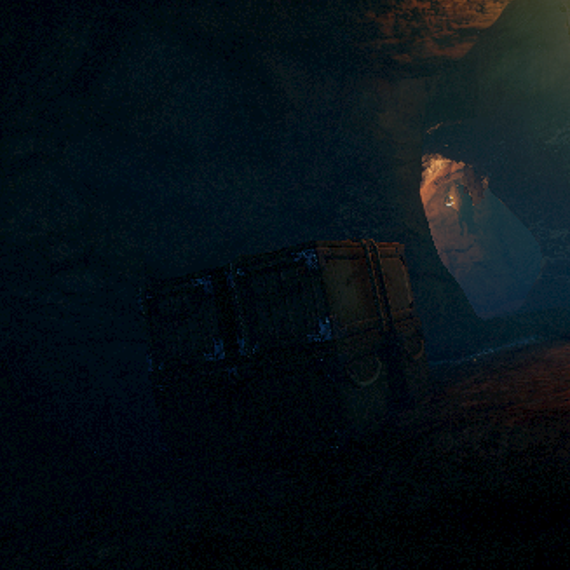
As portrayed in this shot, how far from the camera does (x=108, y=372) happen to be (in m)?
7.62

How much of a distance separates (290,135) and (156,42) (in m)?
2.60

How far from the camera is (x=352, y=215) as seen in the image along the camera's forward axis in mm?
10140

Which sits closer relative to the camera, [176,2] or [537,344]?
[176,2]

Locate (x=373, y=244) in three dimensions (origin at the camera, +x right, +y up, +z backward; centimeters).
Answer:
(91, 41, -551)

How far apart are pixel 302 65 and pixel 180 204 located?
2.99m

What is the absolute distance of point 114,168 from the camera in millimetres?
8473

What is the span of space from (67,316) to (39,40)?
343 centimetres

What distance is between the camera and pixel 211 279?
515 cm

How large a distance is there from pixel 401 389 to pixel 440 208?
1547 centimetres

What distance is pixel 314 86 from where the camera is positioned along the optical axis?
9.23m

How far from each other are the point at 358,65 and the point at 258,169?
2353mm

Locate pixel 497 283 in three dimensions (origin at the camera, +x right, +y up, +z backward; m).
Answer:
(7.97, 0.07, -20.06)

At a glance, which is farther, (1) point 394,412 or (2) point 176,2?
(2) point 176,2

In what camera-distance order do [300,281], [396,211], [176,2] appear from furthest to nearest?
[396,211]
[176,2]
[300,281]

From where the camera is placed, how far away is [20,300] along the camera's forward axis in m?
7.52

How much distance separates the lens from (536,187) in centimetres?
1366

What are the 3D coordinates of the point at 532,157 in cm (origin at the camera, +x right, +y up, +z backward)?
(600, 307, -1277)

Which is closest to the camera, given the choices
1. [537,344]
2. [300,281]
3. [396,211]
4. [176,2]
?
[300,281]

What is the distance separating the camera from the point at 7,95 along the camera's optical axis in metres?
6.31

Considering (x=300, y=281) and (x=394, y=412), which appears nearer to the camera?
(x=300, y=281)

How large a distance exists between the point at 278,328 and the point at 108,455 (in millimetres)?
3063

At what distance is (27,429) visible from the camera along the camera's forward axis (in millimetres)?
4683
